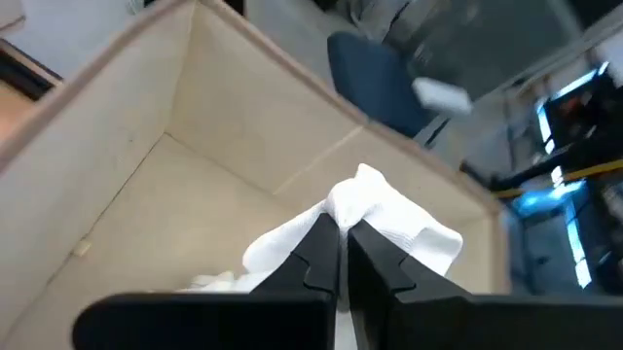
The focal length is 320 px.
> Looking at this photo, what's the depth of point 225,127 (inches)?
12.2 inches.
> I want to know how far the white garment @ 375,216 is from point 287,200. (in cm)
28.7 centimetres.
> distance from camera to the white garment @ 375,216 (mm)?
104 millimetres.
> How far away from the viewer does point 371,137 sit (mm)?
253 millimetres.
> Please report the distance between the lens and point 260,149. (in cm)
31.9 centimetres.
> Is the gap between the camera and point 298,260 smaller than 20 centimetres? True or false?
True.
